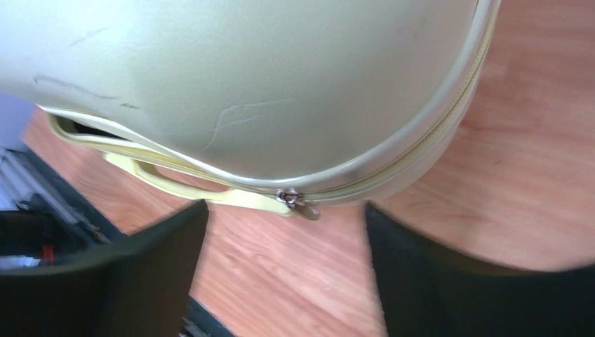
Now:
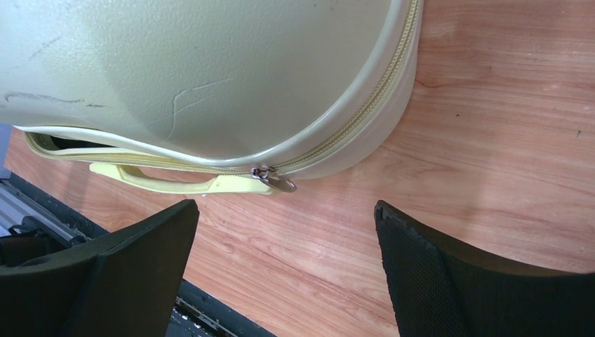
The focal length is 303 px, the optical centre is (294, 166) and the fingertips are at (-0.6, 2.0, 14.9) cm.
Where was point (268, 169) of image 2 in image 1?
[296, 195]
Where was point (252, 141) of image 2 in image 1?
[290, 166]
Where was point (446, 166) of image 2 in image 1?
[476, 214]
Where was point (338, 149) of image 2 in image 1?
[374, 185]
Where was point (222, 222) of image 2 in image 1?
[229, 232]
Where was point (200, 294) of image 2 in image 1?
[194, 304]
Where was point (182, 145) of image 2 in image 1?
[212, 157]
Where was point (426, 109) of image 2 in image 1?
[464, 151]
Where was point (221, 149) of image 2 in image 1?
[254, 169]
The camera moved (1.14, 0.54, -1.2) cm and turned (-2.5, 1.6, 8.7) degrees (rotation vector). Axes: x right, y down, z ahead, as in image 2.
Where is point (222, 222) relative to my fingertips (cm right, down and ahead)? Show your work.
In image 1: (229, 232)
Lens distortion: small
Corrected for the turn = (229, 232) rotated by (2.5, -1.6, -8.7) degrees = (230, 228)
Disparity in x = 230 − 222 = 8 px, too small to triangulate
Depth by eye ≈ 32.3 cm
Right of the camera = (x − centre x) × depth ÷ focal length = (222 − 294) × 32.3 ÷ 303 = -7.7 cm
Down from the camera = (y − centre y) × depth ÷ focal length = (222 − 166) × 32.3 ÷ 303 = 6.0 cm
Offset = (right, down, depth) − fingertips = (-7.7, 6.0, 32.3) − (-0.6, 2.0, 14.9) = (-7.1, 4.0, 17.4) cm
Between the fingers? no
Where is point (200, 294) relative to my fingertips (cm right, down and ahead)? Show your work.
In image 1: (194, 304)
Lens distortion: small
Corrected for the turn = (194, 304) rotated by (2.5, -1.6, -8.7) degrees = (208, 303)
Disparity in y = 303 − 294 = 9 px, too small to triangulate
Depth by eye ≈ 33.0 cm
Right of the camera ≈ -10.4 cm
Down from the camera ≈ 14.0 cm
Offset = (right, down, depth) − fingertips = (-10.4, 14.0, 33.0) − (-0.6, 2.0, 14.9) = (-9.8, 12.0, 18.1) cm
Between the fingers? no
